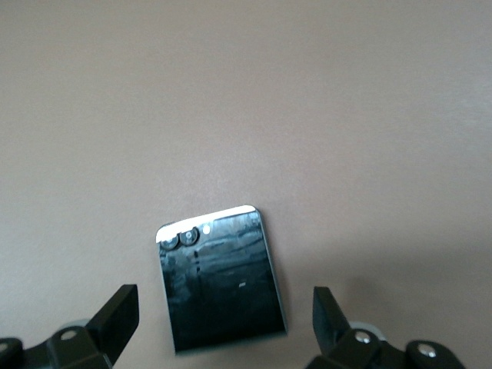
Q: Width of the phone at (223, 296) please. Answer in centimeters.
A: 7.3 centimeters
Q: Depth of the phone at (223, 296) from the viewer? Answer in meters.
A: 0.194 meters
